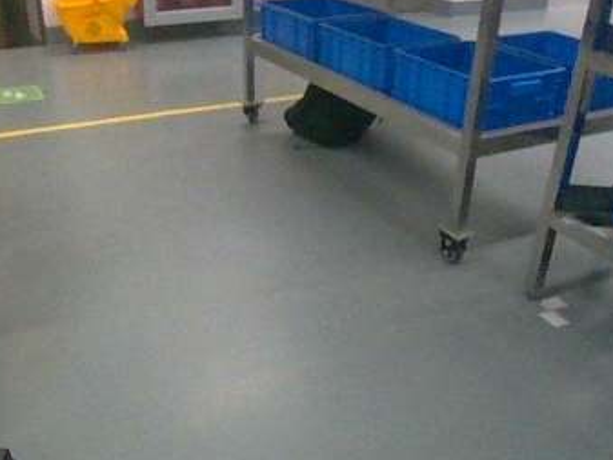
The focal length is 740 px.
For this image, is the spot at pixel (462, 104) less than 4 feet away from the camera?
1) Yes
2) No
2)
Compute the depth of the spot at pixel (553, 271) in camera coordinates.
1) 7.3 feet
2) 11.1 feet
1)
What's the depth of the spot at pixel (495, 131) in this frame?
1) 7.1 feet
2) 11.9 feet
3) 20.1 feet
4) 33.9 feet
1)
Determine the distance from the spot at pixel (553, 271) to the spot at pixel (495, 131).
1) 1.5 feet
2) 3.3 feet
1)
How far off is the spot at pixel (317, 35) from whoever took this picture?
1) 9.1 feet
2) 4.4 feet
1)
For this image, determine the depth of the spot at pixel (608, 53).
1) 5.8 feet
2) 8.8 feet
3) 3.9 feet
1)
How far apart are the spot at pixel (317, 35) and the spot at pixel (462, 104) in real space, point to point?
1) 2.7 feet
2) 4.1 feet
1)
